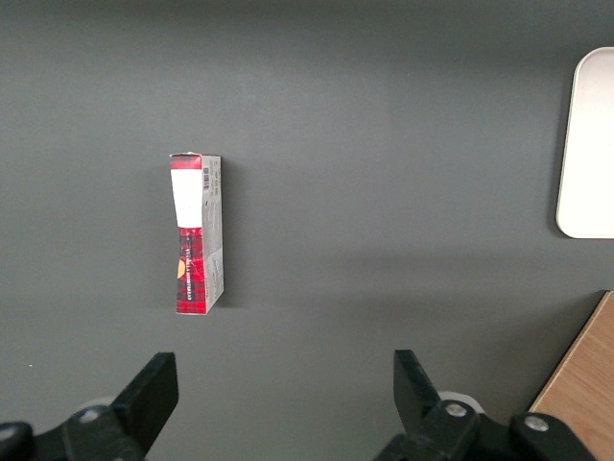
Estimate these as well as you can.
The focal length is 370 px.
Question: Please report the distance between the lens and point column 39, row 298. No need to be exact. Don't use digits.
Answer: twenty-three inches

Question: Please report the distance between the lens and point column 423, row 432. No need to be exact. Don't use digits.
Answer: three inches

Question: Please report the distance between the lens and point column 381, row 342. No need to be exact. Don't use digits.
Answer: twenty-three inches

